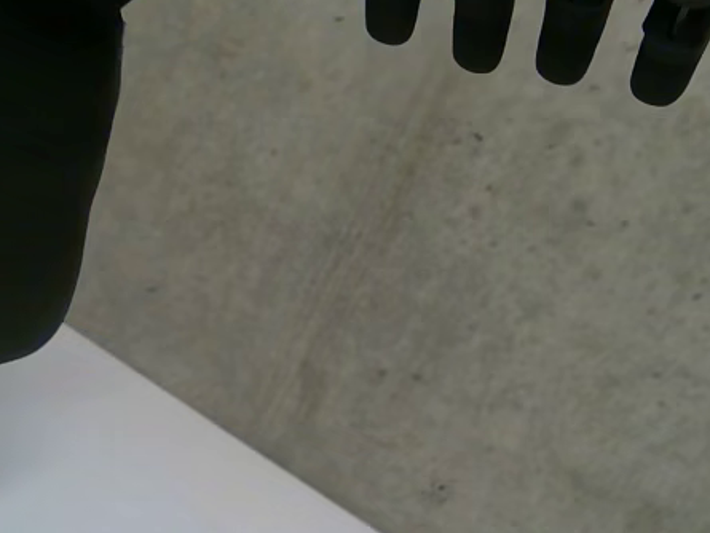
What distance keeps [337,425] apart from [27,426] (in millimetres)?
309

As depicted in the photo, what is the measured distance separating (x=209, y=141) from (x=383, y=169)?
0.228 metres

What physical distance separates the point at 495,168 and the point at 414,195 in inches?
3.58

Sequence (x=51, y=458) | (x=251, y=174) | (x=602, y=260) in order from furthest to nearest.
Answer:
(x=251, y=174) > (x=602, y=260) > (x=51, y=458)

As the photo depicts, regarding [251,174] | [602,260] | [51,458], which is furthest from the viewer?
[251,174]

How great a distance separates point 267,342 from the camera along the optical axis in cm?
73.3

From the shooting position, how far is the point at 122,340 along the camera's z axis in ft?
2.619

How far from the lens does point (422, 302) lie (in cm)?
67.7

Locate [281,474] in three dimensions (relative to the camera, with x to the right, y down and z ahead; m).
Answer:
(-0.081, 0.231, 0.691)

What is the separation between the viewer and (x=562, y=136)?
0.643m

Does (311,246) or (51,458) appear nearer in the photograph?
(51,458)

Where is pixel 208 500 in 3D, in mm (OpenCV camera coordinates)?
(-133, 212, 562)

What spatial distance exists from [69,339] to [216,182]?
0.878 feet

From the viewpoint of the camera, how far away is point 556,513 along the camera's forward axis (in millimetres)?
614

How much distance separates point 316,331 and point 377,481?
17.8 cm

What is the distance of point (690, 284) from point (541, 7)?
1.055ft

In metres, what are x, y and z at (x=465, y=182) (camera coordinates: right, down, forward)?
(0.117, -0.089, 0.673)

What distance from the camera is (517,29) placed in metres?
0.668

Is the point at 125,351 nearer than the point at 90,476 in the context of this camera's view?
No

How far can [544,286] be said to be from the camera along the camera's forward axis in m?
0.636

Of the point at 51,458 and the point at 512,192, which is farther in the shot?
the point at 512,192

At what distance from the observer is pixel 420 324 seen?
67.5 cm

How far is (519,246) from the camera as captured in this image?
648 millimetres
